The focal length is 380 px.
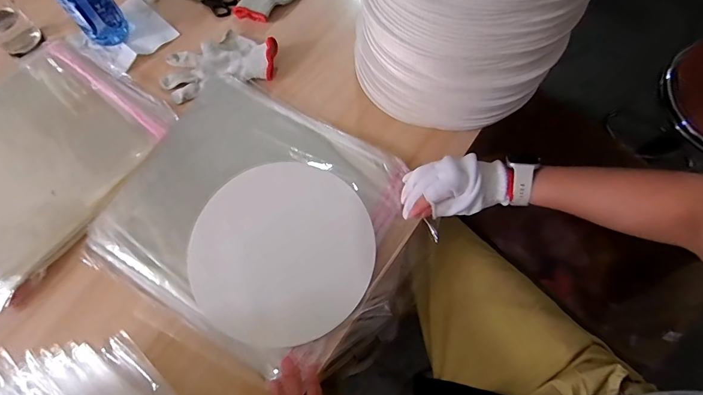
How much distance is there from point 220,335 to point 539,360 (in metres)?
0.390

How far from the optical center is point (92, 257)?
507 mm

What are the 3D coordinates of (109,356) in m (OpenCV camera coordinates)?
(-0.280, 0.185, 0.439)

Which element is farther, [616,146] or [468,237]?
[616,146]

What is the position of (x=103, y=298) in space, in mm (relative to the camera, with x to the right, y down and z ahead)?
(-320, 131, 489)

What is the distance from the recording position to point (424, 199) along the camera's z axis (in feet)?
1.546

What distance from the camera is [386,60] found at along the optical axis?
0.499m

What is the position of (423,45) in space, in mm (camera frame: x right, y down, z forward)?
(82, -175, 439)

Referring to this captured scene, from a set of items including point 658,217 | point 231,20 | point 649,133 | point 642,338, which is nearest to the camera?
point 658,217

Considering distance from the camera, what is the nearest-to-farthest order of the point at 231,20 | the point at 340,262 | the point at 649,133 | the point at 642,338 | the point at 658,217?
the point at 658,217, the point at 340,262, the point at 231,20, the point at 642,338, the point at 649,133

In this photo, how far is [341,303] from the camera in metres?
0.480

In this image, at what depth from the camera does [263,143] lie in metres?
0.568

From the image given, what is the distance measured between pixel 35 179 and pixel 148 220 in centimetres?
18.9

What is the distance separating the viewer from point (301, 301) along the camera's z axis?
1.593ft

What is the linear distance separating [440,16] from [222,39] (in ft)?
1.281

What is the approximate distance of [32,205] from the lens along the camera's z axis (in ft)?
1.714

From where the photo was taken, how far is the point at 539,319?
0.507 metres

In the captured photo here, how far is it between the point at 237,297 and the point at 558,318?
42.0 centimetres

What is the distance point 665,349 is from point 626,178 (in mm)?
588

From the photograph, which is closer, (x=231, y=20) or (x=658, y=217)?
(x=658, y=217)

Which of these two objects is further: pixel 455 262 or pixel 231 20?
pixel 231 20

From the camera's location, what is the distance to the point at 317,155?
1.831ft

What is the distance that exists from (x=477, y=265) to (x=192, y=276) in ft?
1.279
